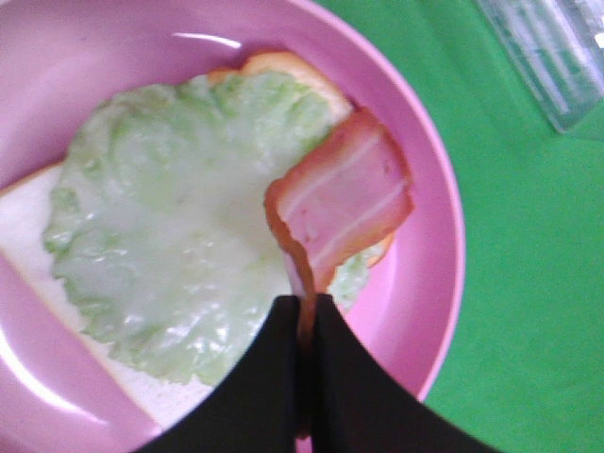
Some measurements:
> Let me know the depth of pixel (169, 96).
15.9 cm
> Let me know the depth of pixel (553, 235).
24.4 cm
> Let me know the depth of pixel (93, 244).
15.7 cm
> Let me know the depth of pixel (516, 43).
22.1 cm
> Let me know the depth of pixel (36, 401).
17.5 cm
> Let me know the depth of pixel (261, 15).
16.8 cm
